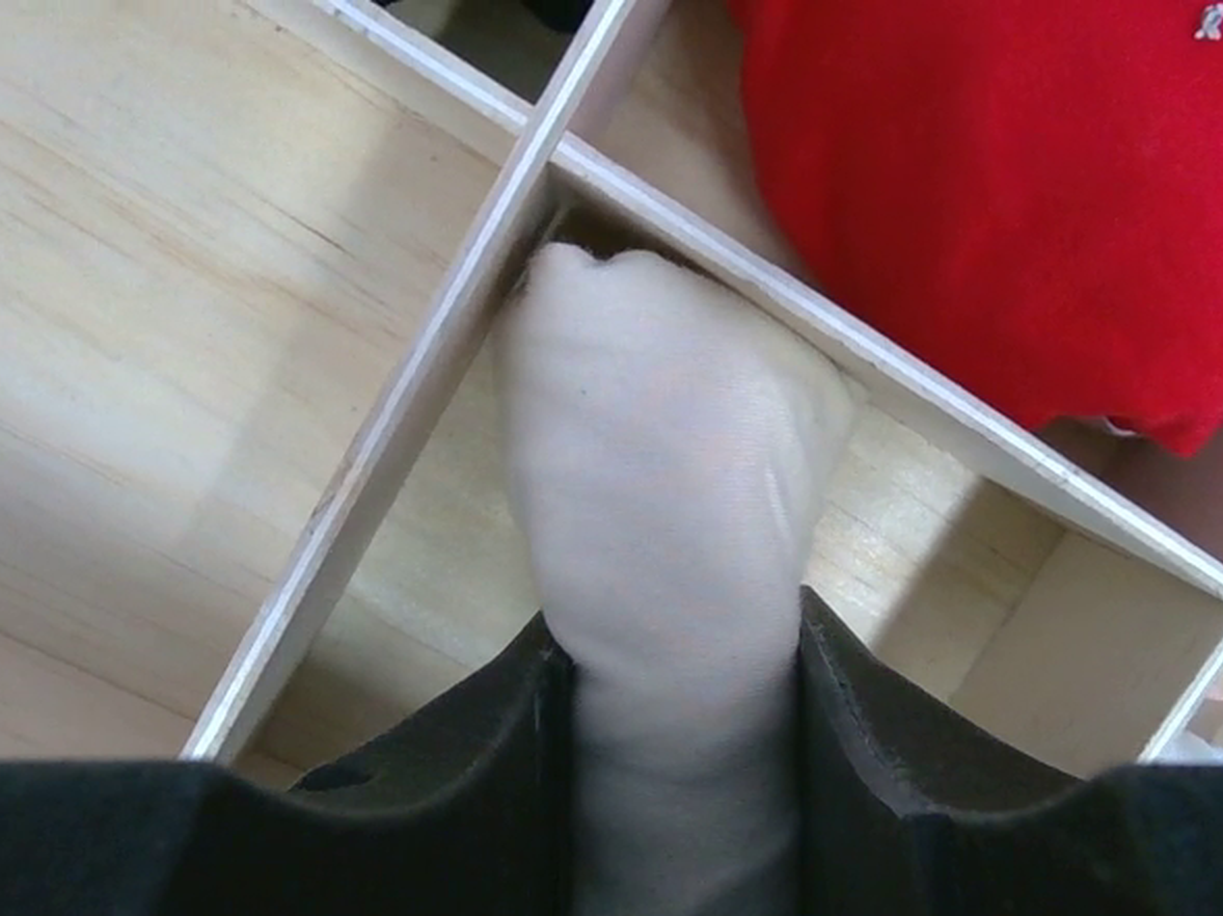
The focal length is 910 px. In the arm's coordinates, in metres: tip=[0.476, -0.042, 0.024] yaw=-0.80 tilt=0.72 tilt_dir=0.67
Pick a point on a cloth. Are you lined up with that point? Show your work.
Cloth: pixel (1045, 165)
Spot straight below the gripper: (688, 605)
Gap right in the picture: about 0.039 m
Gap up in the picture: about 0.063 m
Picture right, in the arm's axes = (cos(yaw), sin(yaw)) = (cos(-0.80), sin(-0.80)) = (0.697, -0.717)
Picture up, in the arm's axes = (-sin(yaw), cos(yaw)) = (0.717, 0.697)
Move = gap right * picture right + gap up * picture up = 0.039 * (0.697, -0.717) + 0.063 * (0.717, 0.697) = (0.072, 0.016) m
Target = tip + move = (0.476, -0.042) + (0.072, 0.016) = (0.548, -0.026) m
Distance to move = sqrt(0.072^2 + 0.016^2) = 0.074 m
Lined up (within 0.02 m)? 0.074 >= 0.02, so no
